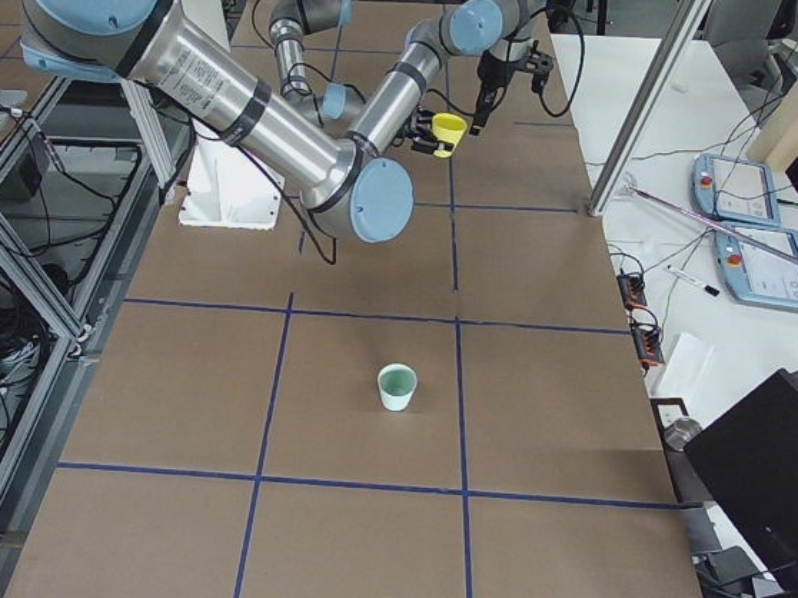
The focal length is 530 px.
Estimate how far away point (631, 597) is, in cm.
90.5
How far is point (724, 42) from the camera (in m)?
2.38
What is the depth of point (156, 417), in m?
1.10
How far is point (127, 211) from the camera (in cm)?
252.7
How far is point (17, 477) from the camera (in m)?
1.83
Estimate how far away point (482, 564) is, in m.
0.93
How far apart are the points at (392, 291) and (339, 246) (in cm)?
19.8
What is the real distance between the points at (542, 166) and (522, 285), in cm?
48.3
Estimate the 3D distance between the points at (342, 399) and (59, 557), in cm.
58.8
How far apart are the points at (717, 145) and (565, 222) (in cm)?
81.5
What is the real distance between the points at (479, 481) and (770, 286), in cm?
102.3
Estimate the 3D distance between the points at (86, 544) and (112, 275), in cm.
169.9
